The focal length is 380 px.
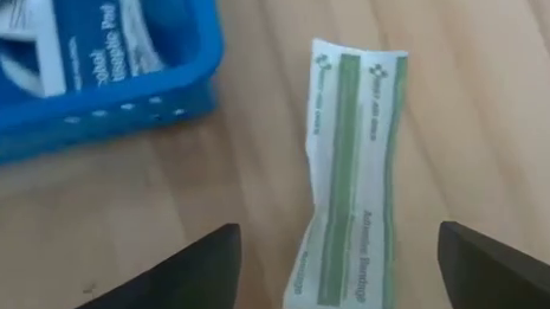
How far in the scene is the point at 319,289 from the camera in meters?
0.121

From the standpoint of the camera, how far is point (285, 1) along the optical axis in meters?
0.144

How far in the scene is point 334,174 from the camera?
12.8 centimetres

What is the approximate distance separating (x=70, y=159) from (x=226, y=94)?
57 mm

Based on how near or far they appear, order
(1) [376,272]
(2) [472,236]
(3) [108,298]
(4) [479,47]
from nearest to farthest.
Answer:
(3) [108,298] < (2) [472,236] < (1) [376,272] < (4) [479,47]

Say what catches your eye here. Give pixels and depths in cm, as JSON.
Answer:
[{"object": "blue tray", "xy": [73, 116], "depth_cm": 9.1}, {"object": "long white-and-green packet", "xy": [351, 178], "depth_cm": 12.8}]

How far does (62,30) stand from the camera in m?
0.126

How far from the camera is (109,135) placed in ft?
0.426

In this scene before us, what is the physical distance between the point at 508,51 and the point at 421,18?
3.5 cm

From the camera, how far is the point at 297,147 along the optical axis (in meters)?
0.131

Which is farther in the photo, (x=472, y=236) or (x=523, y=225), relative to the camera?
(x=523, y=225)

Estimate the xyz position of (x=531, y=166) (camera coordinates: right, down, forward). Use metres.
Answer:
(0.093, 0.004, 0.131)

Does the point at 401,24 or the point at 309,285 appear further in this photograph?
the point at 401,24

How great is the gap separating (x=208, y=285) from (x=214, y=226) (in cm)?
5.0

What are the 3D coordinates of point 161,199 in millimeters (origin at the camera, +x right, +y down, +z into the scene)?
(-38, 15, 131)

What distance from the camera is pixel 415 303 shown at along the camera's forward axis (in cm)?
12.0

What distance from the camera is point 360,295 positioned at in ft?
0.393
